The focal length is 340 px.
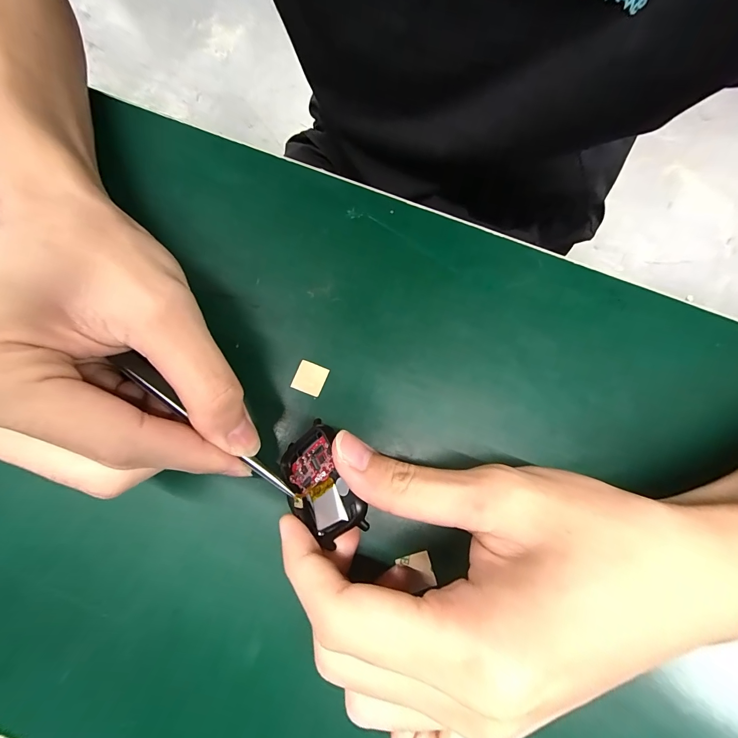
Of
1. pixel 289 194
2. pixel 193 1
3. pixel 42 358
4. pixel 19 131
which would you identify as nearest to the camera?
pixel 42 358

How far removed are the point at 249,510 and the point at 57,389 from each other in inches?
3.62

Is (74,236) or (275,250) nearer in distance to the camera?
(74,236)

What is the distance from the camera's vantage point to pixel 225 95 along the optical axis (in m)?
1.075

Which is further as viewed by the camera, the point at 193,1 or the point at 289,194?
the point at 193,1

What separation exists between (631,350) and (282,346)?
192 mm

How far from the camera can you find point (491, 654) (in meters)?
0.087

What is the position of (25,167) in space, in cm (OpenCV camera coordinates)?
(-13.4, -7.8, 13.1)

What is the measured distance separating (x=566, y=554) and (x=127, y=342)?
160 mm

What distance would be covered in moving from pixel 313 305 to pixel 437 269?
73mm

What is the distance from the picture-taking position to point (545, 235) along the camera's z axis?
37.4 centimetres

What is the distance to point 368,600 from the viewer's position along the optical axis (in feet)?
0.347

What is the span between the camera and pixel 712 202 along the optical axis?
1.089 metres

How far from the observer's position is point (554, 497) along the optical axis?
117 mm

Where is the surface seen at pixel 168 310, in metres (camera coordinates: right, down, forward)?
(-0.070, -0.020, 0.118)

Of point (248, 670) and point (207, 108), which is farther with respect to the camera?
point (207, 108)

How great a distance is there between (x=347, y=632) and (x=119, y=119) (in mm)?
292

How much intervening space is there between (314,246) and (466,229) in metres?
0.089

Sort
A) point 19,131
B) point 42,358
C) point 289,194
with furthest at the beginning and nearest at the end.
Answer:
point 289,194
point 19,131
point 42,358

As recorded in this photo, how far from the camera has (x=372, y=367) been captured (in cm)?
17.5

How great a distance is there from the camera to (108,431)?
0.351 feet

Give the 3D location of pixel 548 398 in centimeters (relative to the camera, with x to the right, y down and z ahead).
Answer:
(9.4, 1.5, 17.6)

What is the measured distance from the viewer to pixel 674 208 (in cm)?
108.3
